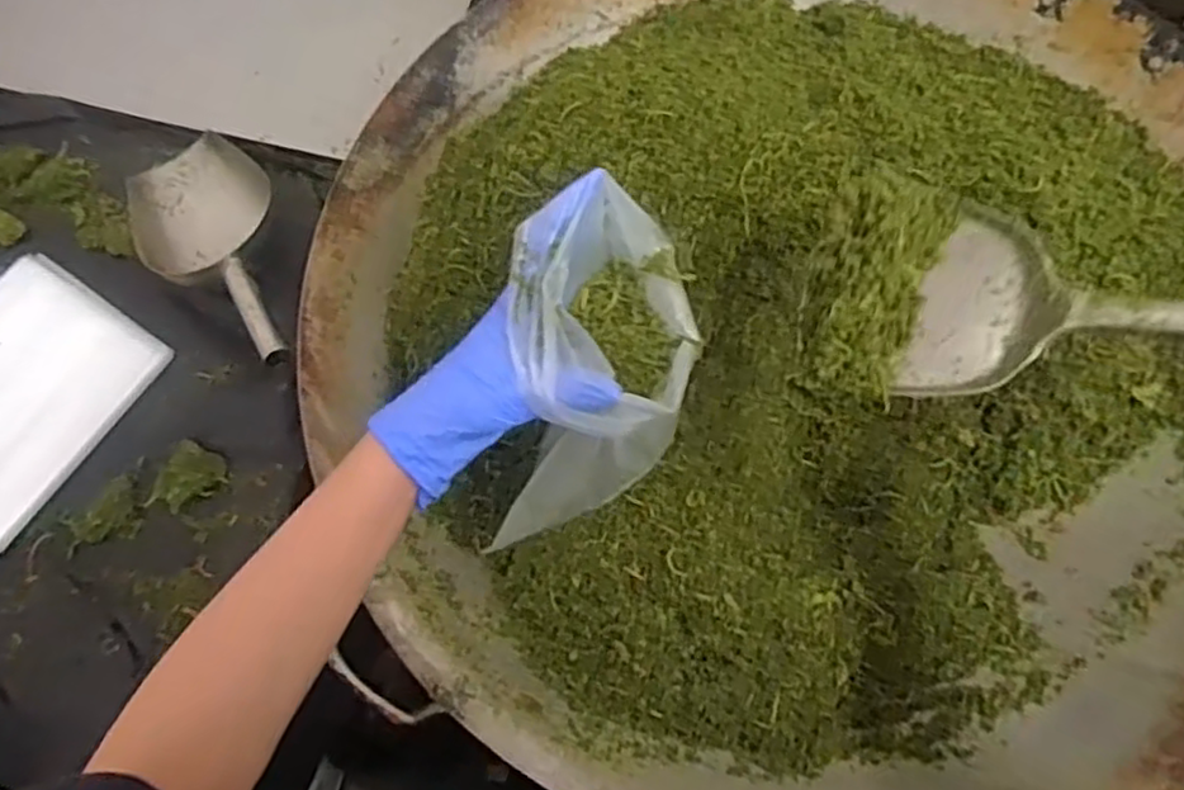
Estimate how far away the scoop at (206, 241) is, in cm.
72.7
